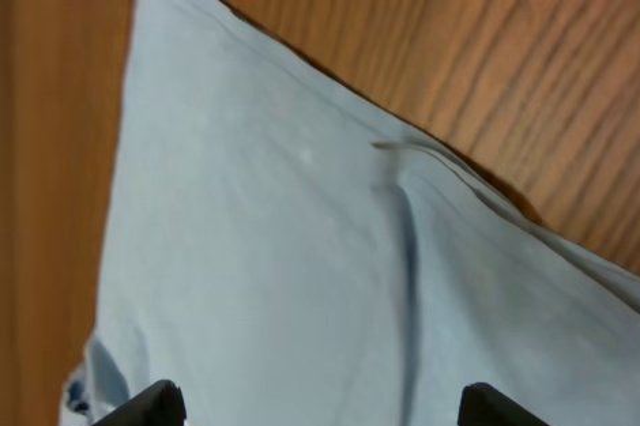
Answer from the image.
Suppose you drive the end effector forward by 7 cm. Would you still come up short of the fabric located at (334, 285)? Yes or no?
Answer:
yes
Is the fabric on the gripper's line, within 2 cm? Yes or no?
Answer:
no
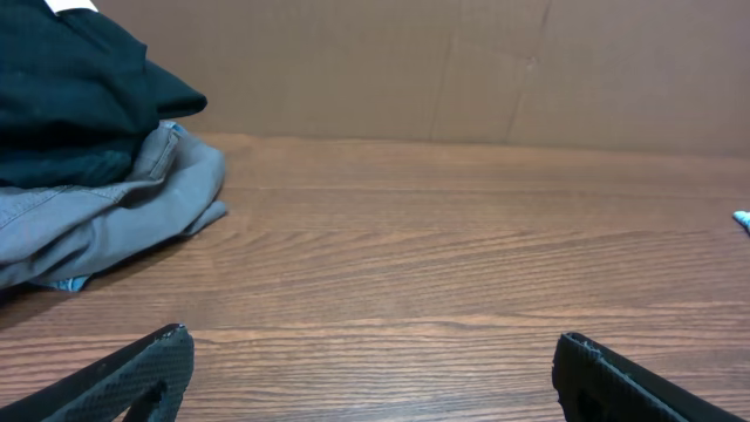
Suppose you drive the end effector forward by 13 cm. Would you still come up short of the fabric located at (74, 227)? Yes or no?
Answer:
yes
